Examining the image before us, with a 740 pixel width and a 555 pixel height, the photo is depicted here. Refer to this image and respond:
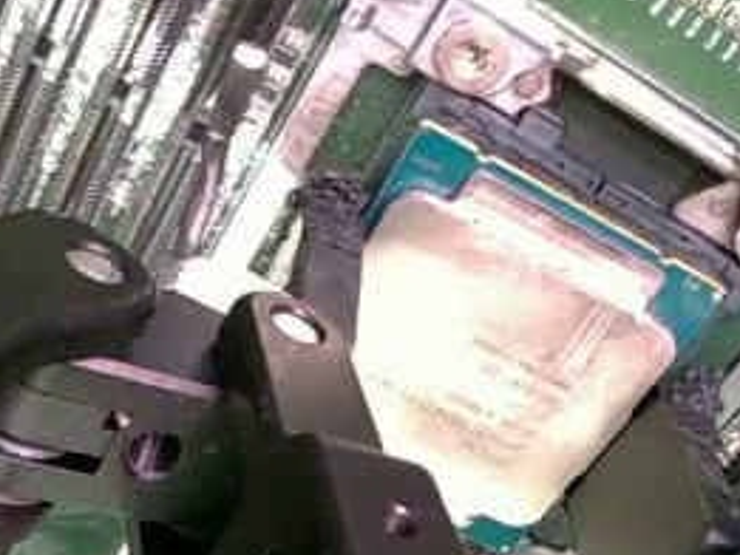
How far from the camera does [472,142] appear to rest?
14.0 centimetres

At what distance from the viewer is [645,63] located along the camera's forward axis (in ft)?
0.459

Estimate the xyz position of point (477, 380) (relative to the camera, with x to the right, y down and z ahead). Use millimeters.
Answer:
(14, 14, 147)

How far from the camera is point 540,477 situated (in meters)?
0.155

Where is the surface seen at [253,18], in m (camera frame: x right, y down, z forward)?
(-0.014, -0.031, 0.140)

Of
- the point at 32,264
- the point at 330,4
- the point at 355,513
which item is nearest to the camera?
the point at 355,513

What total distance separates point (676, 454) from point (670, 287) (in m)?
0.022

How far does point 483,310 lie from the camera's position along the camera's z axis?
0.143 meters

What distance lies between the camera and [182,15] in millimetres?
140

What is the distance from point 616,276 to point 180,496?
0.212 ft

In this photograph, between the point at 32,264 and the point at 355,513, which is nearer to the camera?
the point at 355,513

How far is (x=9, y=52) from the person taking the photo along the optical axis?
0.142m

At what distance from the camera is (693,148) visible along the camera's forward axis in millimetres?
136

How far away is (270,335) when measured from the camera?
106mm

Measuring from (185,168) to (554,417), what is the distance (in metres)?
0.058

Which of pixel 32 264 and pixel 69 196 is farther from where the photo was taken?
pixel 69 196

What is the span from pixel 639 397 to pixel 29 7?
9.0 centimetres

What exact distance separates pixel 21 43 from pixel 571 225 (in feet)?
0.232

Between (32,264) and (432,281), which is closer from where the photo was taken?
(32,264)

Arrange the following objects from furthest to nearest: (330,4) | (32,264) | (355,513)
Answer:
(330,4) → (32,264) → (355,513)

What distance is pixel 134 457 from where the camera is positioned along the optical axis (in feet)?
0.343

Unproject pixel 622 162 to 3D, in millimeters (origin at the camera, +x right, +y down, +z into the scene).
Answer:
(32, -14, 146)
